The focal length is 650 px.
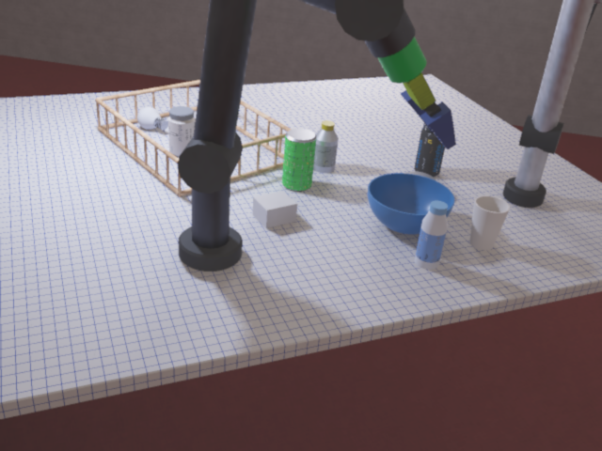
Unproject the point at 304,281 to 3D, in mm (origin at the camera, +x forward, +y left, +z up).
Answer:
(1133, -6, -97)

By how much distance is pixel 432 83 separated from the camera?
2.10m

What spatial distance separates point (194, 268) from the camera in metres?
1.13

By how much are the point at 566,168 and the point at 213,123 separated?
39.50 inches

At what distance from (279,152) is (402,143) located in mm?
339

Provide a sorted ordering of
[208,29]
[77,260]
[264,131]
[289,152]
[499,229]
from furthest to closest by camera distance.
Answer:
[264,131], [289,152], [499,229], [77,260], [208,29]

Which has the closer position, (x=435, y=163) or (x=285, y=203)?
(x=285, y=203)

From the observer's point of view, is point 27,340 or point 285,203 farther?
point 285,203

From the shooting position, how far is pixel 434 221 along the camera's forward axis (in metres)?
1.15

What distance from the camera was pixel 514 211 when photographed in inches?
55.45

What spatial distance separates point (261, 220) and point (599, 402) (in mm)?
1392

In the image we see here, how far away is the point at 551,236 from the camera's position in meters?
1.33

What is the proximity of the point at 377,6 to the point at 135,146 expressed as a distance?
787 millimetres

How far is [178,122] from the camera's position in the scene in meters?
1.46

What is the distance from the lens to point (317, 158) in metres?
1.48

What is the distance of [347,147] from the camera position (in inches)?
64.08

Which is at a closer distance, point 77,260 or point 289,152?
point 77,260

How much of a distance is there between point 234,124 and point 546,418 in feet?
4.81

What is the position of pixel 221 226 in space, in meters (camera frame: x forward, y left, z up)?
(1.120, 0.136, -0.002)

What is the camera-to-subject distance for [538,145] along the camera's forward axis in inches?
53.65

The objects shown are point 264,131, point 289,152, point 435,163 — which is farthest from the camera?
point 264,131

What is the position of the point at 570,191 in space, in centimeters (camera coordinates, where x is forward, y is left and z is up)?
(151.5, -62.5, 8.0)

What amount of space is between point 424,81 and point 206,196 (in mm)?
400
